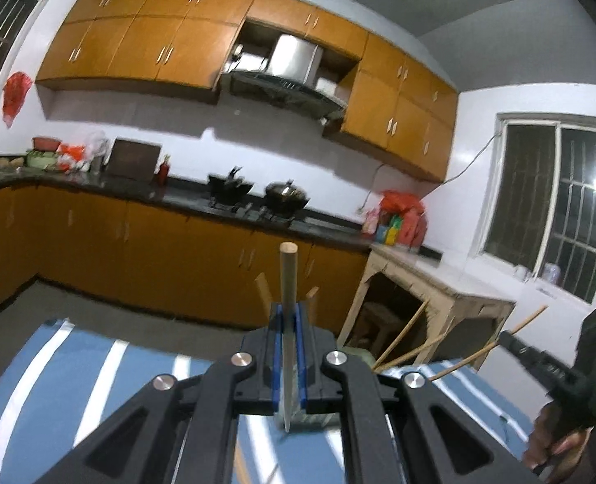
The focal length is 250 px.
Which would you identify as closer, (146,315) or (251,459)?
(251,459)

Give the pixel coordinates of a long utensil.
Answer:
[288, 276]

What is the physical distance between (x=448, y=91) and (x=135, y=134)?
2.73 m

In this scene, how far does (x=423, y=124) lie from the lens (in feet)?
5.79

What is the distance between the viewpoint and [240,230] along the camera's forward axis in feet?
4.58

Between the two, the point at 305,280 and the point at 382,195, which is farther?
the point at 382,195

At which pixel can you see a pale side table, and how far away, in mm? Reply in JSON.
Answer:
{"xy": [446, 288], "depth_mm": 964}

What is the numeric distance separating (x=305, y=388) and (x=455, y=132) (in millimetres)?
2564

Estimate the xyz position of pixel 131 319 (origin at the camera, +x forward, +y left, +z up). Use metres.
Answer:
(1.246, 1.012, -0.473)

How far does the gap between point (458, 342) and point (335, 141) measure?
1812mm

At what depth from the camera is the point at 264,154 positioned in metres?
1.85

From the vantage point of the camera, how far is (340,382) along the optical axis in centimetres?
7.4

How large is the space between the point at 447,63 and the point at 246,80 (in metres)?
1.86

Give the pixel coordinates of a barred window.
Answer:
[549, 210]

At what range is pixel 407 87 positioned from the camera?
5.374 ft

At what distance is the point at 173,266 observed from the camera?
1.33 meters

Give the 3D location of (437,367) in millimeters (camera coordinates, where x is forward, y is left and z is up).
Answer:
(633, -441, -389)

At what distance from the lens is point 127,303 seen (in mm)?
1309

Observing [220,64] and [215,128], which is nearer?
[220,64]

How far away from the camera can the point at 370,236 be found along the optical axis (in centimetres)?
212.2
